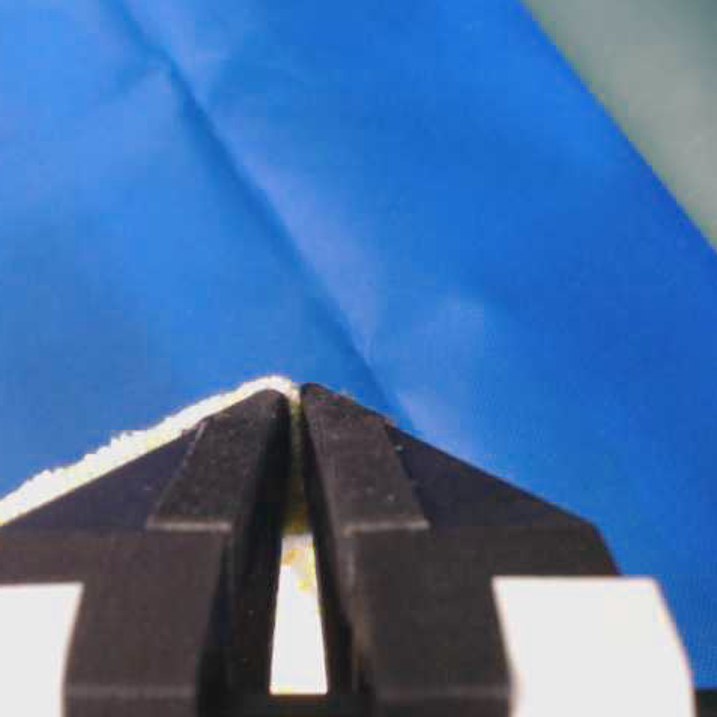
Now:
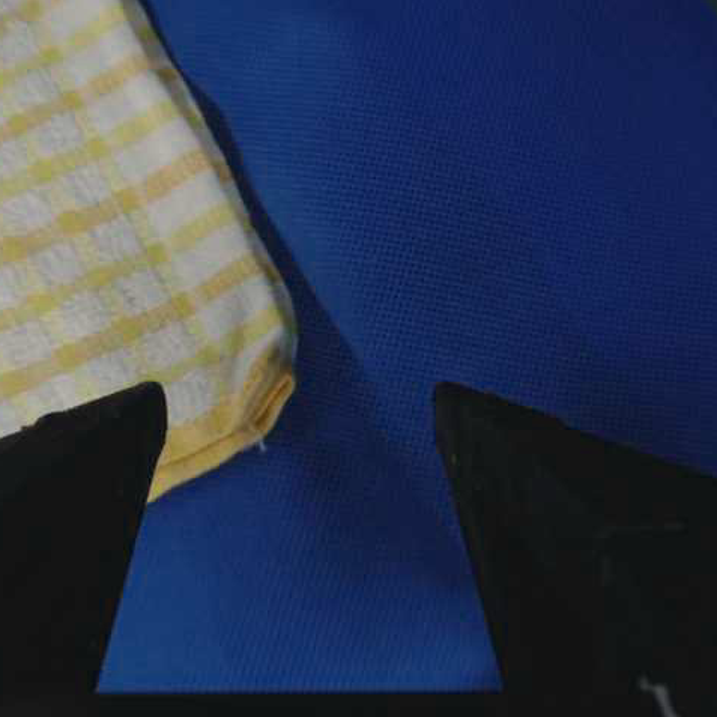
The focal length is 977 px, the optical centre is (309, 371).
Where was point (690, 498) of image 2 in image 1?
on the gripper
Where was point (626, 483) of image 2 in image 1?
on the gripper
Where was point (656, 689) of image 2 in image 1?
on the gripper
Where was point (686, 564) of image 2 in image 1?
on the gripper
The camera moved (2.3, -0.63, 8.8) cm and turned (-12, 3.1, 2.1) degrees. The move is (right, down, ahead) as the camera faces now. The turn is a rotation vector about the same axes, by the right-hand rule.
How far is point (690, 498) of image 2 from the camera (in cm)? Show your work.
In image 1: it moves with the camera, so can't triangulate
Estimated depth ≈ 9.6 cm
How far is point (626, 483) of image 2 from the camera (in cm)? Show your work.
In image 1: it moves with the camera, so can't triangulate
Estimated depth ≈ 10.1 cm
